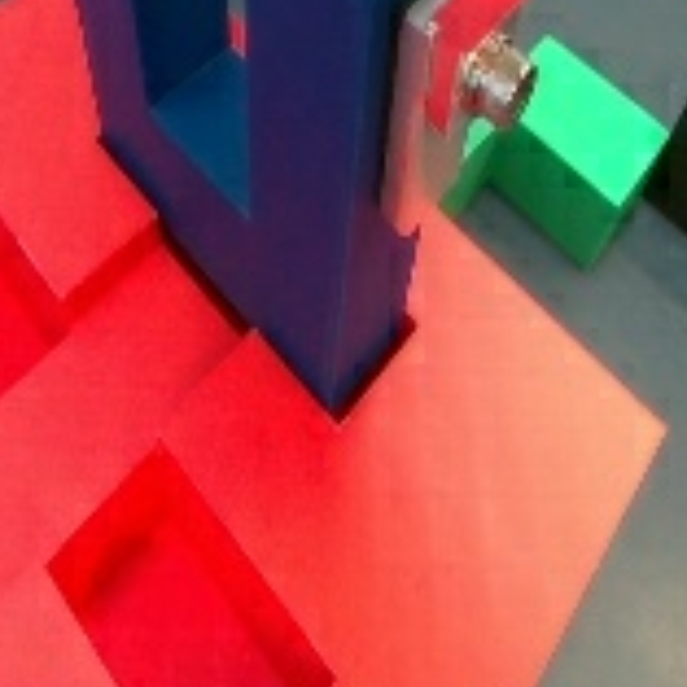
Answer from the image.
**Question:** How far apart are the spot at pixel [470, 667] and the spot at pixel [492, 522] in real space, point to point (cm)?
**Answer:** 2.7 cm

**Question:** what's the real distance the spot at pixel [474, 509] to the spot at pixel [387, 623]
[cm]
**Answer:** 3.1 cm

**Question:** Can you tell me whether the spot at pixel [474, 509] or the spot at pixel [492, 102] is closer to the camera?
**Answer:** the spot at pixel [492, 102]

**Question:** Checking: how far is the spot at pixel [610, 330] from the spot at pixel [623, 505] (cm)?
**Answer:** 10.3 cm

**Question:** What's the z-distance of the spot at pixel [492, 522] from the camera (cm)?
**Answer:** 17.3 cm

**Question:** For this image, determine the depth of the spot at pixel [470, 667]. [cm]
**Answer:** 15.8 cm

